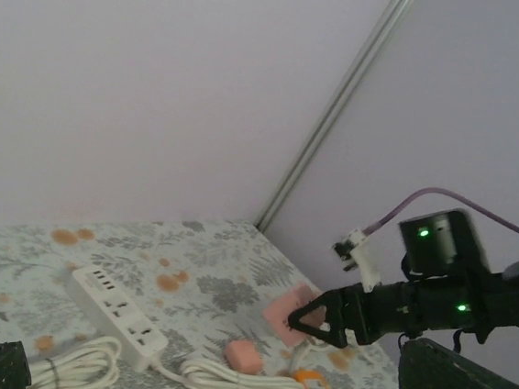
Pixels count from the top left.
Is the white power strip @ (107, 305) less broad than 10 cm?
Yes.
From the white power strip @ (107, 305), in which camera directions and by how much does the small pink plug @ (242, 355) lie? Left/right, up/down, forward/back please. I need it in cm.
17.9 right / 7.9 down / 3.7 forward
